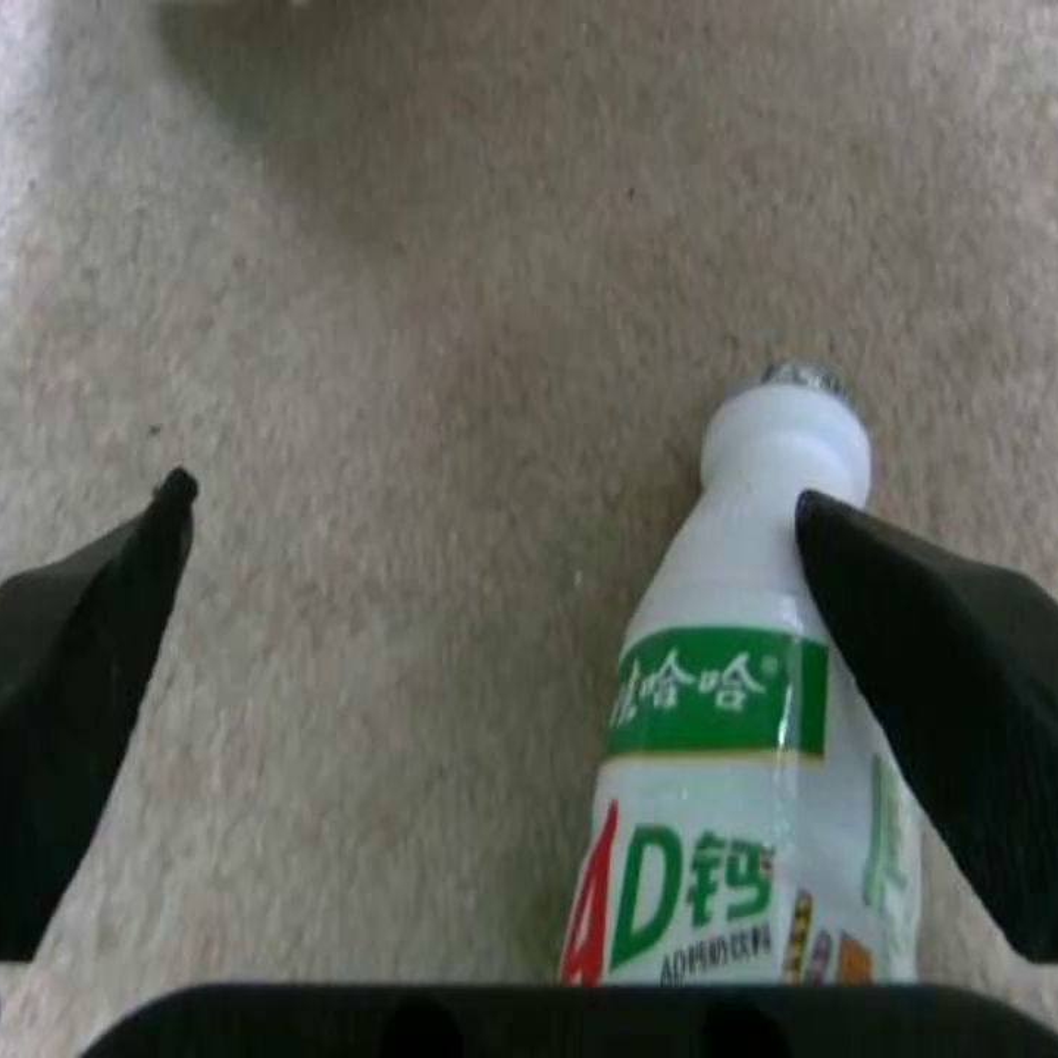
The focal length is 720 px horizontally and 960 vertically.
What is the distance between the camera and the green label at pixel (700, 688)? -> 110 millimeters.
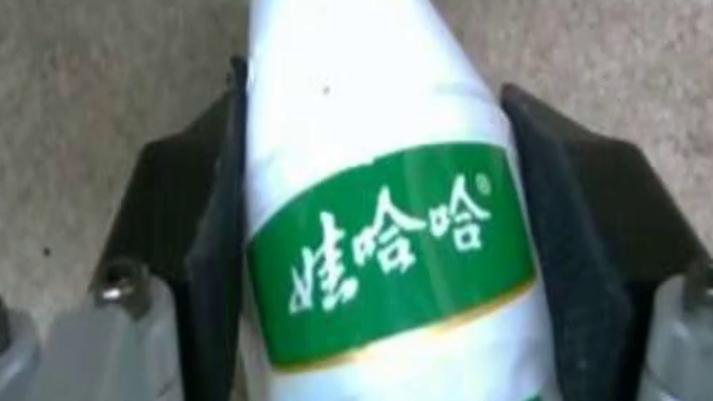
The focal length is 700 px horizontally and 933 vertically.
What is the distance between the camera and the green label at pixel (405, 243)? -> 96 millimeters.
